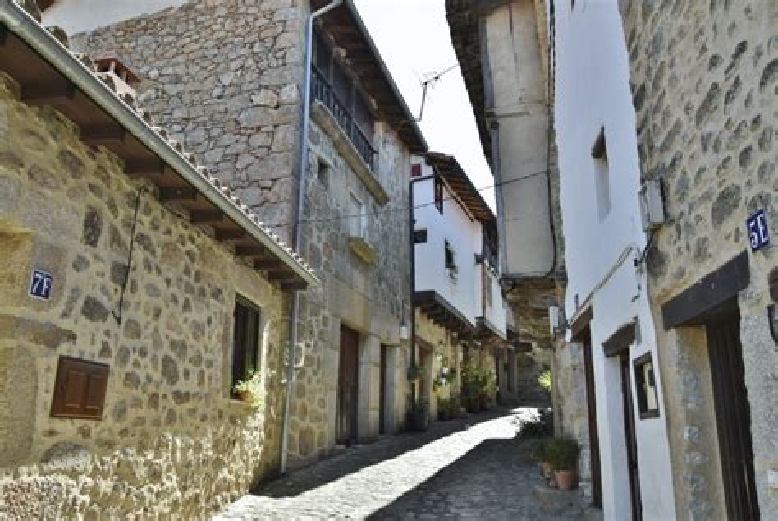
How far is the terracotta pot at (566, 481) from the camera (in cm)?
651.6
